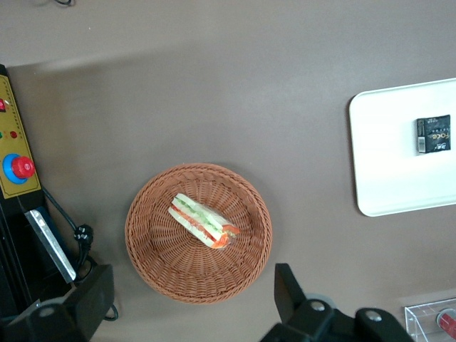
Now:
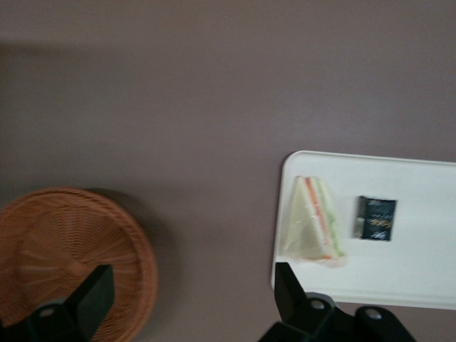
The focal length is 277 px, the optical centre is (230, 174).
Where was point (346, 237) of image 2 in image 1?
[412, 155]
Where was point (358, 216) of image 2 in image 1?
[418, 135]
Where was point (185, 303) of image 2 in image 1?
[291, 240]
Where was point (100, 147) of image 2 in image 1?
[197, 129]
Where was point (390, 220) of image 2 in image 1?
[447, 132]
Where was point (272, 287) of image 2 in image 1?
[359, 211]
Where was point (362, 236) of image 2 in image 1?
[425, 151]
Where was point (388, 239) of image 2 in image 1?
[449, 147]
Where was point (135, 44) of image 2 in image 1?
[206, 37]
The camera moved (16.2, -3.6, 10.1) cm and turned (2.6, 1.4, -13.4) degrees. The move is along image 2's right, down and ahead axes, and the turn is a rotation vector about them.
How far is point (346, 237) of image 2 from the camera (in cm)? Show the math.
Same point in image 1: (412, 155)
Lens distortion: small
With the camera's turn undone = (412, 155) rotated by (-2.6, -1.4, 13.4) degrees = (401, 209)
Shift in x = 401 − 346 = 55 px
Pixels from centre = 401 − 230 = 171 px
Depth = (focal length × move right − pixels from centre × move ahead) / shift = (277 × 16.2 − 171 × 10.1) / 55 = (4487.4 − 1727.1) / 55 = 2760.3 / 55 = 50.2 cm
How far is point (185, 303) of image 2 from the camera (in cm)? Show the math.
Same point in image 1: (291, 240)
Lens distortion: small
With the camera's turn undone = (291, 240) rotated by (-2.6, -1.4, 13.4) degrees = (266, 265)
Shift in x = 266 − 185 = 81 px
Pixels from centre = 266 − 230 = 36 px
Depth = (focal length × move right − pixels from centre × move ahead) / shift = (277 × 16.2 − 36 × 10.1) / 81 = (4487.4 − 363.6) / 81 = 4123.8 / 81 = 50.9 cm
